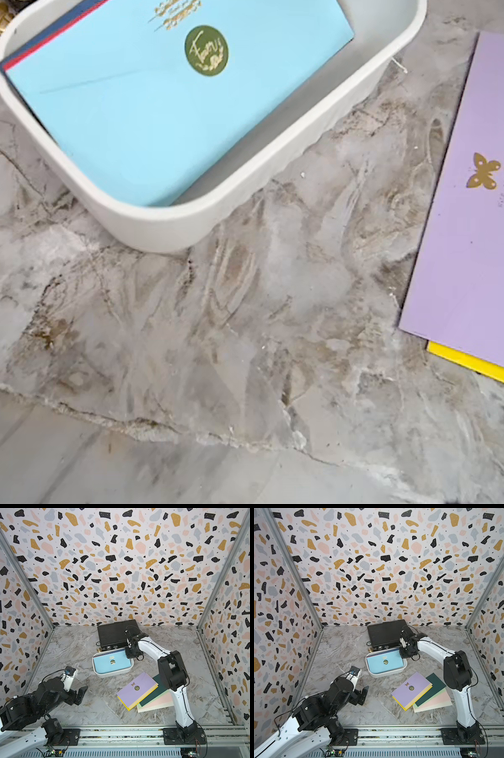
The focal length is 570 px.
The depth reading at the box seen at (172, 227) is 301 mm.
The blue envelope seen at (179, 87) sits 324 mm from the camera.
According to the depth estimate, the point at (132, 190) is 311 mm from the camera.
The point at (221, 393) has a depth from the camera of 314 mm.
